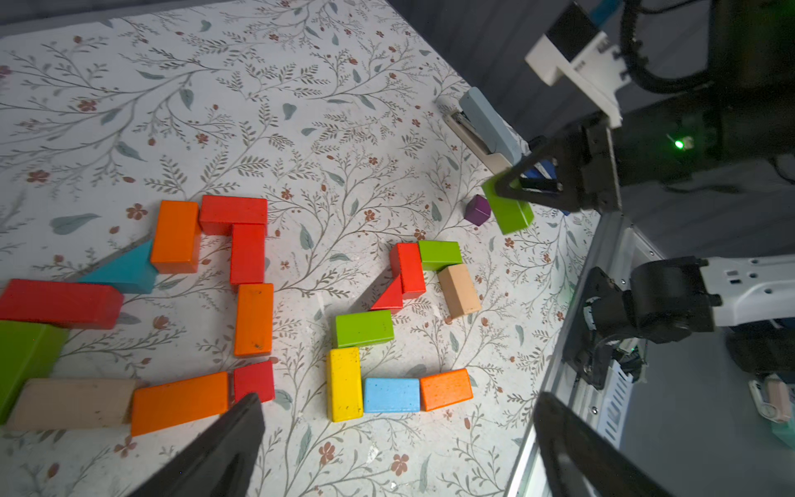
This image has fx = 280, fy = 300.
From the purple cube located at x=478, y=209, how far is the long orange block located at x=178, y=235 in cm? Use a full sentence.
Measured point to point, the purple cube located at x=478, y=209 and the long orange block located at x=178, y=235 are 36.3 cm apart.

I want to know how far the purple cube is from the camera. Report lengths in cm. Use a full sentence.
The estimated depth of the purple cube from the camera is 41.6 cm.

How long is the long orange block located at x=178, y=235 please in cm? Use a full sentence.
End to end, the long orange block located at x=178, y=235 spans about 6.4 cm.

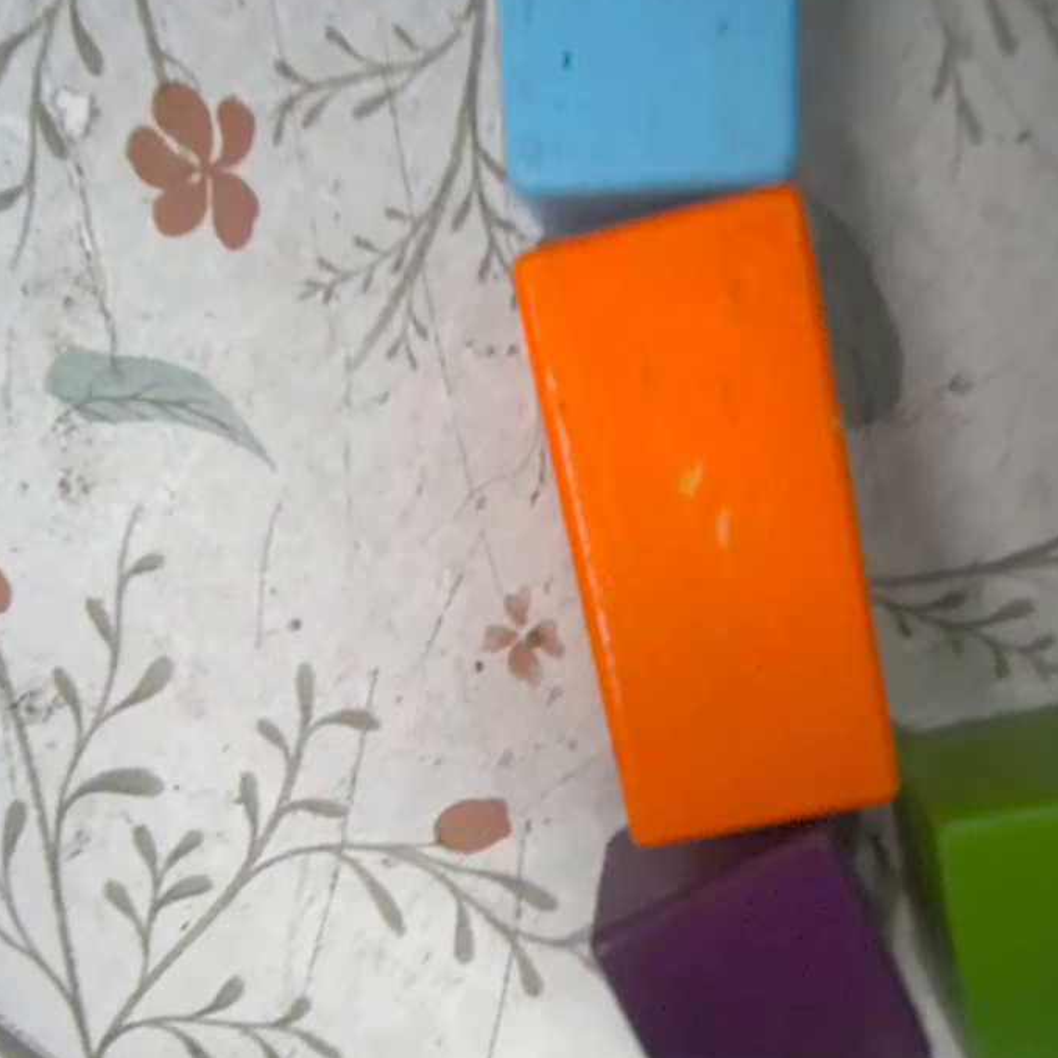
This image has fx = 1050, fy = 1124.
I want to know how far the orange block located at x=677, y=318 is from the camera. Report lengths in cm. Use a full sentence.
The estimated depth of the orange block located at x=677, y=318 from the camera is 10.3 cm.

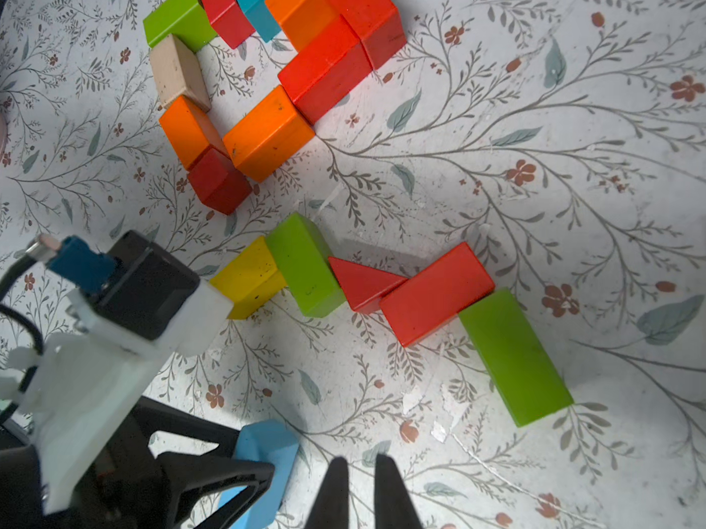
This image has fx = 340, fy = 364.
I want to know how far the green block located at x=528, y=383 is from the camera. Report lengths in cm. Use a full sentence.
The estimated depth of the green block located at x=528, y=383 from the camera is 16.8 cm.

